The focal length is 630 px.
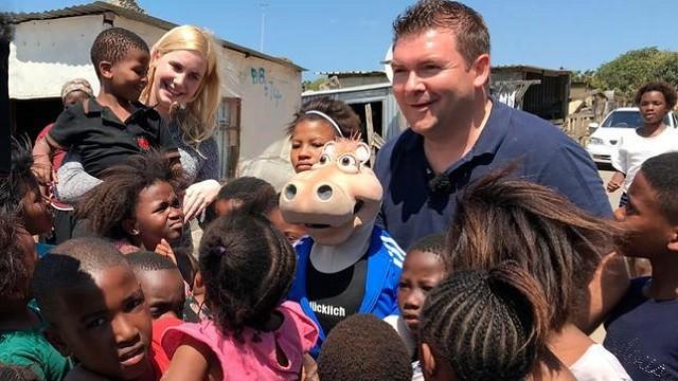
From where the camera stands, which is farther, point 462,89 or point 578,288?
point 462,89

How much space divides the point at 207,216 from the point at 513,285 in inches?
84.3

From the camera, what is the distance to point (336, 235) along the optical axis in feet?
7.15

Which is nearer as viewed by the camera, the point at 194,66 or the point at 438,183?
the point at 438,183

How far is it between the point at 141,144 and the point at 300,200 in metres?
1.23

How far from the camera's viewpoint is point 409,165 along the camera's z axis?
258 centimetres

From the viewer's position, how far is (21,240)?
84.3 inches

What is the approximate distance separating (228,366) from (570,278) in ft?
3.07

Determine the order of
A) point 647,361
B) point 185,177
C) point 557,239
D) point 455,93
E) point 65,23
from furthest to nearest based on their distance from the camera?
point 65,23 → point 185,177 → point 455,93 → point 647,361 → point 557,239

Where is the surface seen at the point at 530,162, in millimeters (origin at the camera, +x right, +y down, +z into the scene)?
(703, -103, 2299)

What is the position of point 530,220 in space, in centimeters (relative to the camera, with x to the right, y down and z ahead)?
(47, 7, 155)

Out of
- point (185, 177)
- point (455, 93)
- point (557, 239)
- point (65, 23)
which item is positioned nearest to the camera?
point (557, 239)

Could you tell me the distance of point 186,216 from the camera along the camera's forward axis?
109 inches

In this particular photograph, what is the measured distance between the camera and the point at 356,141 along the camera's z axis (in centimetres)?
249

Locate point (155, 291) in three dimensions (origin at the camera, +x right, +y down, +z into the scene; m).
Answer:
(-0.64, 0.35, 2.19)

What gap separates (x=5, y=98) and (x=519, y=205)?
3.87ft

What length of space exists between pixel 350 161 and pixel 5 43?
1.24 meters

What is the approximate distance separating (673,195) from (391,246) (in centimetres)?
95

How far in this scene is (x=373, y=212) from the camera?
7.39 feet

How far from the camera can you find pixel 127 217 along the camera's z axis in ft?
8.82

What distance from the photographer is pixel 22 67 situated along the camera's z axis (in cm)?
865

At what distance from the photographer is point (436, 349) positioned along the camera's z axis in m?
1.45

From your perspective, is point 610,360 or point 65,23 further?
point 65,23
